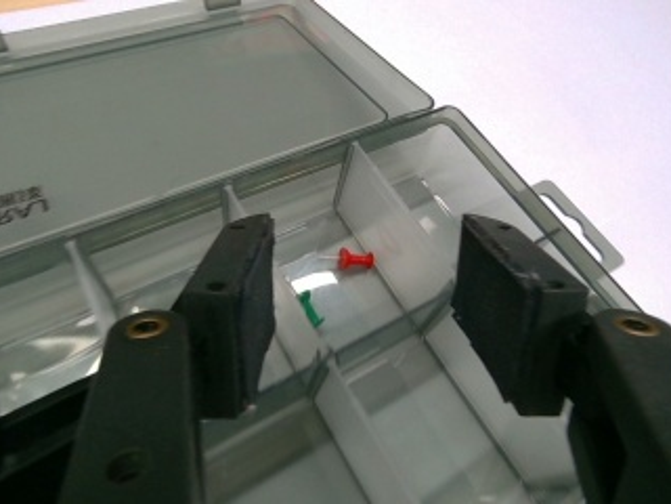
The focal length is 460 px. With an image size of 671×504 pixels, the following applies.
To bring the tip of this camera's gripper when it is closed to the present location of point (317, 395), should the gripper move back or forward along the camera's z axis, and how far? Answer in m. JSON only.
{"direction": "forward", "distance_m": 0.033}

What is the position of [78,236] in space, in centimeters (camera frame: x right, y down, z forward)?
(-7.4, -0.5, 13.0)

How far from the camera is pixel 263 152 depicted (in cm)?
19.1

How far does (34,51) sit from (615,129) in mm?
299

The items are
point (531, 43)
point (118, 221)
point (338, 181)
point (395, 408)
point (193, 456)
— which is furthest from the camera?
point (531, 43)

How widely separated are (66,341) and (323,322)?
0.087 metres

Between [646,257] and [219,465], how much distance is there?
0.670 ft

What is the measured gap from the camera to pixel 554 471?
13.3 centimetres

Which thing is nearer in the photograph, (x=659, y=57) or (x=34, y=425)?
(x=34, y=425)

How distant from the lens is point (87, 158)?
17.7cm

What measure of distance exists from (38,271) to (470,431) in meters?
0.149

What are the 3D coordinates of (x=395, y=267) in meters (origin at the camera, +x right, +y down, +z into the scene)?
(0.022, 0.006, 0.167)

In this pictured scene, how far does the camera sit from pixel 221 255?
3.48 inches

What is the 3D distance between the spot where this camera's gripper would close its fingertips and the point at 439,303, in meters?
0.037

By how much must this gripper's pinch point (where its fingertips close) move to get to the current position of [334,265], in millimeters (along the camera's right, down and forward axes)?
(-11, -1, 67)

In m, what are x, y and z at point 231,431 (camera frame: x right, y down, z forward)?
(-0.033, 0.057, 0.144)

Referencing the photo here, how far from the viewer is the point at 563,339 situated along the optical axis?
0.251 ft

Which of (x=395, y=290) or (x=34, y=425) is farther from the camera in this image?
(x=395, y=290)

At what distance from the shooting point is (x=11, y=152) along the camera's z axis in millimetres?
174

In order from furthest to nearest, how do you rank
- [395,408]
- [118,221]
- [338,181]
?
[338,181] > [395,408] > [118,221]

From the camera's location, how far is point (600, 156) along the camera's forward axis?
0.239 m

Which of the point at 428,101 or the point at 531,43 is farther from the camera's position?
the point at 531,43

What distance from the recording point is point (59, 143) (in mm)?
179

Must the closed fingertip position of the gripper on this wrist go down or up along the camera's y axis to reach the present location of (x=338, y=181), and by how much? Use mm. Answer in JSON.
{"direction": "up", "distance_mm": 34}

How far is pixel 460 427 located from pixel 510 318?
0.091 meters

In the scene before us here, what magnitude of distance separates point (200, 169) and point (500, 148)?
147mm

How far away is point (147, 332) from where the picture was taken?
7.2cm
